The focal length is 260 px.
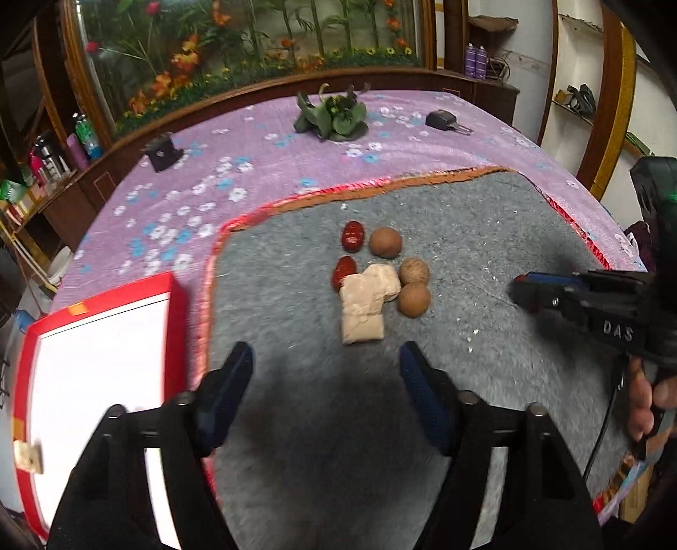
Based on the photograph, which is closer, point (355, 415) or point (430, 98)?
point (355, 415)

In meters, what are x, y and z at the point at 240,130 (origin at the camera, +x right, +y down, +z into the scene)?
(-0.173, -0.302, 0.457)

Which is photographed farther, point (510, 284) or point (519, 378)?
point (510, 284)

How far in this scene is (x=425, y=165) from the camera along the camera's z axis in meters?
0.279

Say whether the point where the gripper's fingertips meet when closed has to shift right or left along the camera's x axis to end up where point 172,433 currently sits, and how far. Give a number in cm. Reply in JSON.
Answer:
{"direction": "left", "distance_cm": 4.3}

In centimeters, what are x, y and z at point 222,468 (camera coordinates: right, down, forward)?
(-6.0, 11.2, 11.3)

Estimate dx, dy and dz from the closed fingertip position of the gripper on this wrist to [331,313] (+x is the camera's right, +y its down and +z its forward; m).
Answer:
(0.005, -0.011, 0.044)

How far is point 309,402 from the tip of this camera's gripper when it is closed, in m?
0.039

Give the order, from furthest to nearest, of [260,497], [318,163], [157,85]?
1. [157,85]
2. [318,163]
3. [260,497]

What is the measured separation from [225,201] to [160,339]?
0.184m

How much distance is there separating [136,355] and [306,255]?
0.163 meters

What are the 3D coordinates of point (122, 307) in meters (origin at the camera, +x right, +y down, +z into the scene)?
(-0.189, 0.028, 0.190)

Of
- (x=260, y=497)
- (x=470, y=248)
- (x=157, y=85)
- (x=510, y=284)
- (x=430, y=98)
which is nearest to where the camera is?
(x=260, y=497)

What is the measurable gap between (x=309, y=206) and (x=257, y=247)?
0.064 meters

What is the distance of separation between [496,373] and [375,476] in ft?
0.319

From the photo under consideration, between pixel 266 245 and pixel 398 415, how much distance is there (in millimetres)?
166

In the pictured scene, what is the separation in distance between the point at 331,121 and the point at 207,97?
1.055 meters

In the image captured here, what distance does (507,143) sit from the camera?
13.04 inches

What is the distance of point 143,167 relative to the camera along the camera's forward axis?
1.435 feet

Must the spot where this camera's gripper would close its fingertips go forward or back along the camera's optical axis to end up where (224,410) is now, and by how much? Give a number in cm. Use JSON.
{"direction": "back", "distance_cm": 5.6}

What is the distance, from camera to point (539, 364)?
128 mm

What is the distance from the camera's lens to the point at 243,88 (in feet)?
3.167

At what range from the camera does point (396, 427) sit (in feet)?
0.410

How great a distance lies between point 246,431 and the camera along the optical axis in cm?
12.9

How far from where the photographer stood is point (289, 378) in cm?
15.0

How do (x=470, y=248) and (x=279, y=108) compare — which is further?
(x=279, y=108)

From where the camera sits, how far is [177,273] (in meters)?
0.225
